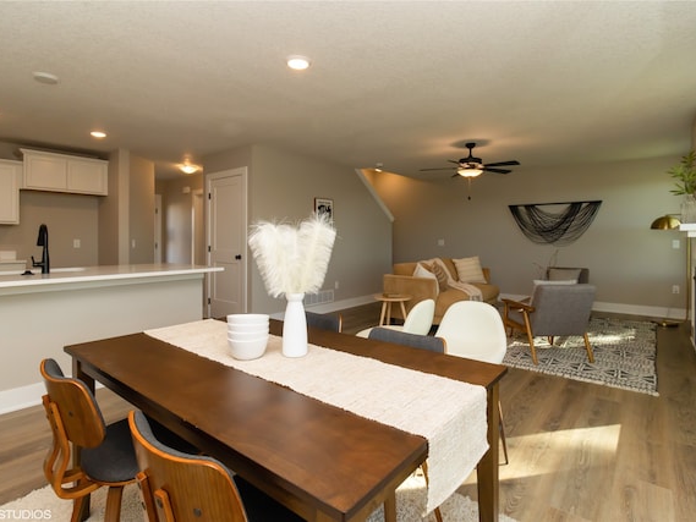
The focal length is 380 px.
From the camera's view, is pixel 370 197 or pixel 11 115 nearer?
pixel 11 115

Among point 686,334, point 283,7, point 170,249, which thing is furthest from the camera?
point 170,249

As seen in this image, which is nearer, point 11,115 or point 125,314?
point 125,314

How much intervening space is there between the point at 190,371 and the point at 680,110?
4.82 metres

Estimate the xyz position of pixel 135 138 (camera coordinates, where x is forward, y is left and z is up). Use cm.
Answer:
(464, 259, 149)

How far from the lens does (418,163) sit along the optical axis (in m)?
6.22

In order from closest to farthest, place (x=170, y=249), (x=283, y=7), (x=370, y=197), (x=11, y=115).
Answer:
(x=283, y=7), (x=11, y=115), (x=370, y=197), (x=170, y=249)

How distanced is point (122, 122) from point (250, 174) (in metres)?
1.52

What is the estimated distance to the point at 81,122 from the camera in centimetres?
397

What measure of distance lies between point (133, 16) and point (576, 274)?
20.1 feet

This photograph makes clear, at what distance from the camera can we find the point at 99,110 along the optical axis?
3606 millimetres

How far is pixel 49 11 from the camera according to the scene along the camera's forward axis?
6.80 ft

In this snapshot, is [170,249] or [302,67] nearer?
[302,67]

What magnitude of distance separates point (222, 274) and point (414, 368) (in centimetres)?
465

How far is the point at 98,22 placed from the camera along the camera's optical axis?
7.13 ft

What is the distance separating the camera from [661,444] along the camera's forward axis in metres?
2.21

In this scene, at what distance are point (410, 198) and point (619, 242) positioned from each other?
3.84 meters

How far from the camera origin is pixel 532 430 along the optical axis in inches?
93.5

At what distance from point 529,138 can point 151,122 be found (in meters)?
4.35

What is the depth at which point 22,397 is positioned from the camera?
2.67 m

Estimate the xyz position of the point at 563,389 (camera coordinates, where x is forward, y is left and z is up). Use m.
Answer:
(3.02, -1.68, -1.00)

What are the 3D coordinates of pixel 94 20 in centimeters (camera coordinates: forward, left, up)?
(215, 143, 136)

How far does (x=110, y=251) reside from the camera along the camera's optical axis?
536 centimetres
